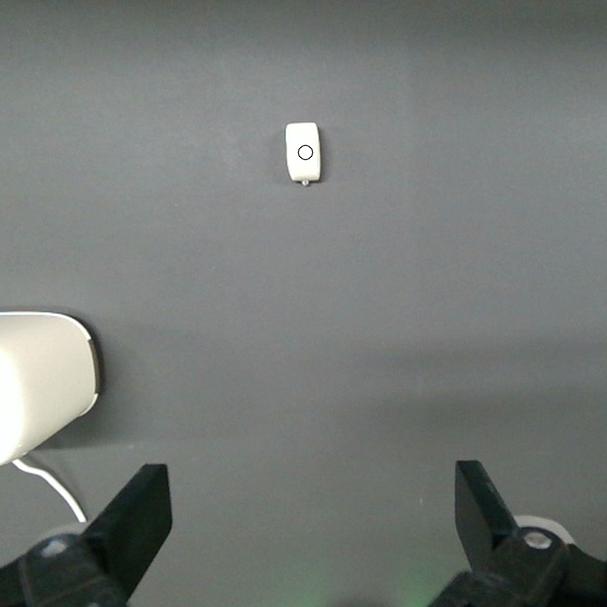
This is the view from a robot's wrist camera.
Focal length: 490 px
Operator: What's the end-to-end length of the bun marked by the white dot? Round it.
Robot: 3 inches
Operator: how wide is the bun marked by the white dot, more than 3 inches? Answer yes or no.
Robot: no
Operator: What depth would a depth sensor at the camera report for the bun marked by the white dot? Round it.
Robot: 21 inches
